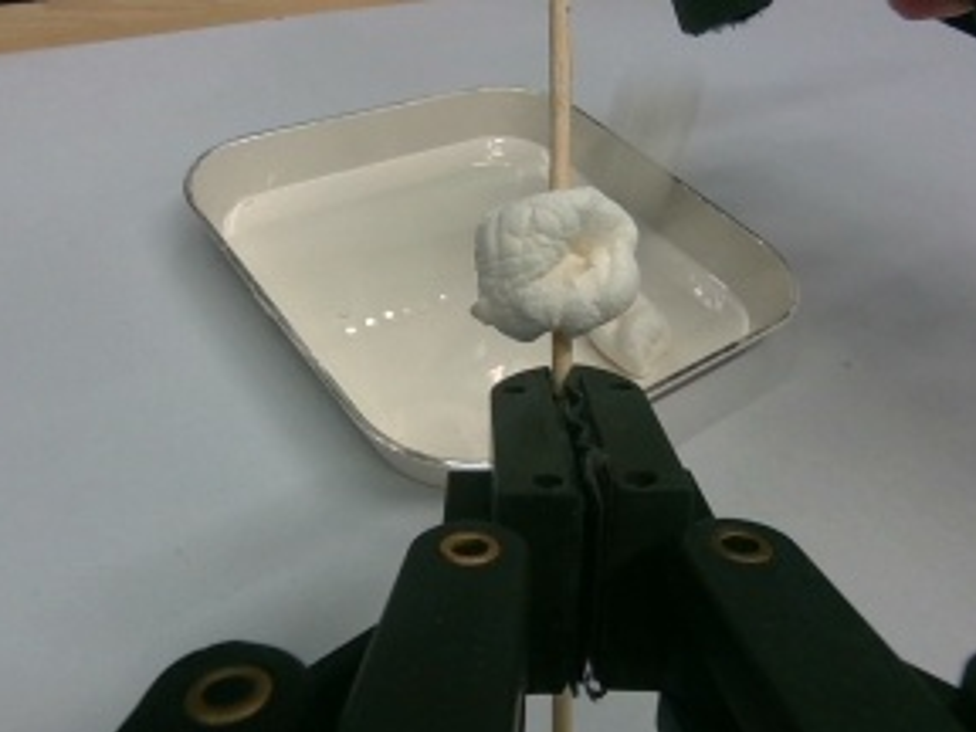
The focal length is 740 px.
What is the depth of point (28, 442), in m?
0.172
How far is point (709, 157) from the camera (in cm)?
30.9
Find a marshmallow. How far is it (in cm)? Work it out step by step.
Pixel: (557, 279)
Edge pixels: (481, 274), (632, 253)
Apparent size = sqrt((632 - 481)^2 + (274 - 253)^2) = 152 px
Physical size: about 2.4 cm
Depth = focal length * physical size / apparent size = 740 * 2.4 / 152 = 11.7 cm
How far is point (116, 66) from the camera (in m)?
0.292
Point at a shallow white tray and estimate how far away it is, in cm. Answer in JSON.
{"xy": [343, 201], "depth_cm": 24.8}
